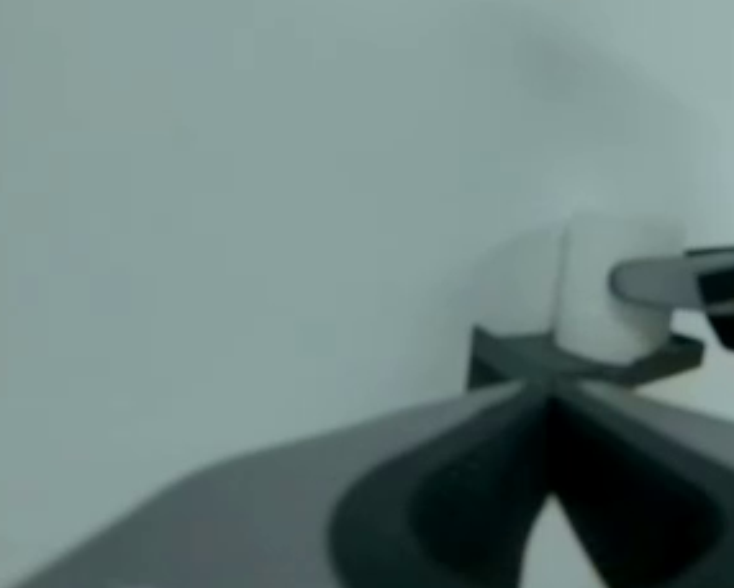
From where this photo was taken, how far away is the point at (571, 204) (millimeters)? No need to be exact. Spell it out. -> two hundred seventy-two millimetres
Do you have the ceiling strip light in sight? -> no
Are the camera and the point at (404, 294) separated by more than 200 millimetres? -> yes
